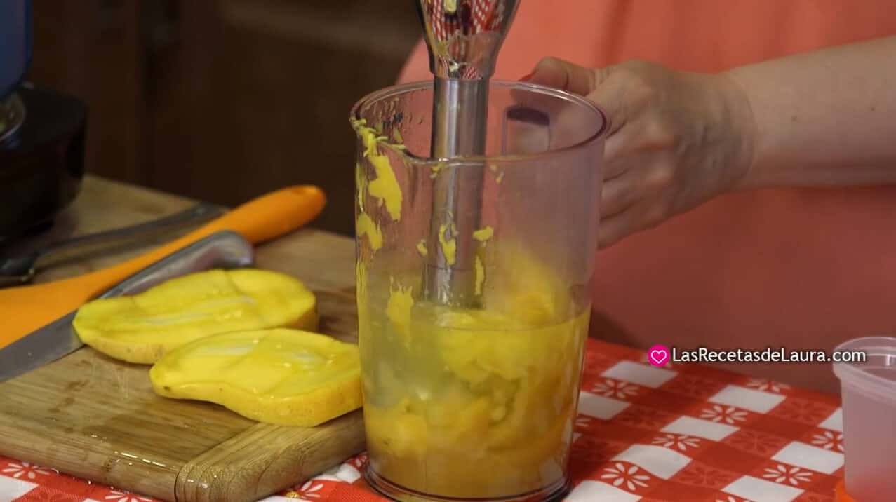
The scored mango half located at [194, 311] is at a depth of 968 mm.
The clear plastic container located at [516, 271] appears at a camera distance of 814 mm.
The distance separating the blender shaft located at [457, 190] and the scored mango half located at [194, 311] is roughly 221 mm.
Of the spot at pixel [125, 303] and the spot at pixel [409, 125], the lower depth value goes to the spot at pixel [409, 125].
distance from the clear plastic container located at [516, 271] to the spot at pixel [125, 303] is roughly 256 mm
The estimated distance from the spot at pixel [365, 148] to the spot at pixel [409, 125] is 40 mm.
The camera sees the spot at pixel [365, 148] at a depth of 816 mm.
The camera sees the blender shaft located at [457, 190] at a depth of 797 mm.
